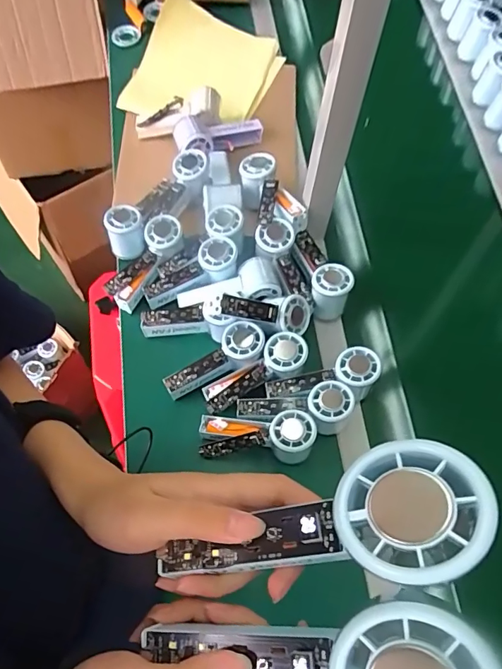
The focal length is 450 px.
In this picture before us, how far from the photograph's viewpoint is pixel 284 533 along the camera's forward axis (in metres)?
0.194

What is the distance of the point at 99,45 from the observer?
1.067 m

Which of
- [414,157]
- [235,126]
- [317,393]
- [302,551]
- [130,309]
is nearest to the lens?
[302,551]

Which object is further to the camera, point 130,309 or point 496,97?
point 496,97

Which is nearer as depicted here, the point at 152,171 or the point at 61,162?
the point at 152,171

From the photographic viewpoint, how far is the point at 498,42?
3.253ft

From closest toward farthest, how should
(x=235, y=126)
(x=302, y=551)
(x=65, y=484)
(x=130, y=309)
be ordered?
(x=302, y=551), (x=65, y=484), (x=130, y=309), (x=235, y=126)

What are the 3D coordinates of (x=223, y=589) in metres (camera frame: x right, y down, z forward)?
(-0.015, 0.137, 0.210)

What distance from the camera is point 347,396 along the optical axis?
1.947ft

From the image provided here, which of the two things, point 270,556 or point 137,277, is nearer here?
point 270,556

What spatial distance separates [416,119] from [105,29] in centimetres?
69.1

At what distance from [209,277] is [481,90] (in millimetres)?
619

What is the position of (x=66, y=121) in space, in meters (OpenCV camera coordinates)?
(-0.483, -0.490, 1.284)

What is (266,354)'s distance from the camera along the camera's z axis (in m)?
0.628

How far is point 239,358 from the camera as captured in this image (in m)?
0.629

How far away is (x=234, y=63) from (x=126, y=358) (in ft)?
2.214

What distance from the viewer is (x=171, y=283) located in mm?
710

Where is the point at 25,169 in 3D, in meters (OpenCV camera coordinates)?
(-0.614, -0.398, 1.303)

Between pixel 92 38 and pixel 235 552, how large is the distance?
1.131 metres

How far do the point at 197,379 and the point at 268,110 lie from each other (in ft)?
1.836

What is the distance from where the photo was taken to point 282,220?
29.55 inches

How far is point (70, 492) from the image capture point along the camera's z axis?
0.765 feet

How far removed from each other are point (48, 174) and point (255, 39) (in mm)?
619
